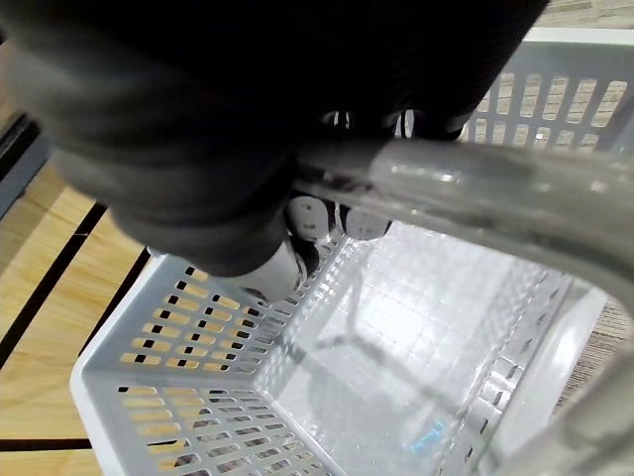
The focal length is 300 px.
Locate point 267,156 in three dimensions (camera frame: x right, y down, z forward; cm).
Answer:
(-0.9, -1.9, 6.2)

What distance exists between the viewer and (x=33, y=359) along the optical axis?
1.320 feet

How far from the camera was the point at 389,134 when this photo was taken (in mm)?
73

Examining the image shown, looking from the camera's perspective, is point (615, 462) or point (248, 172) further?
point (615, 462)

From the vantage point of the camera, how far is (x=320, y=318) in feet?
1.173

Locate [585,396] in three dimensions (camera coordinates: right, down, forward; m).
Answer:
(0.091, 0.049, 0.097)

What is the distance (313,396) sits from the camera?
1.089 ft

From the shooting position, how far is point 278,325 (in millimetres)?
370

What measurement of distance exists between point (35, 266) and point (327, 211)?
0.481 m

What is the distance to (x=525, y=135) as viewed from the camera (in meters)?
0.237

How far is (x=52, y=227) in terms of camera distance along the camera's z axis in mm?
406

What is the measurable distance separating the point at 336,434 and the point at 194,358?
0.166 m

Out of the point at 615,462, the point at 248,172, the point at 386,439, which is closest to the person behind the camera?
the point at 248,172

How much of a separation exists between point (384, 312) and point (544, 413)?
0.629 ft

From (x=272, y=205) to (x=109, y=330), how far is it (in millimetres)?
265

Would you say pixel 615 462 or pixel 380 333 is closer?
pixel 615 462

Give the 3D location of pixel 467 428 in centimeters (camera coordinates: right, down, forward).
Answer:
(14.0, 16.0, 26.6)

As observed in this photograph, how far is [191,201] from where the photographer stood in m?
0.060

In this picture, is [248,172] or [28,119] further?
[28,119]

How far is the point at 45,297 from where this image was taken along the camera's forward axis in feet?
1.337

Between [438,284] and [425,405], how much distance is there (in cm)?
11.7

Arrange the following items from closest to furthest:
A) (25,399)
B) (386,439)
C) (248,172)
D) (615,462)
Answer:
(248,172), (615,462), (386,439), (25,399)

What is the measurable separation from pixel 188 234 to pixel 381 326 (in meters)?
0.290
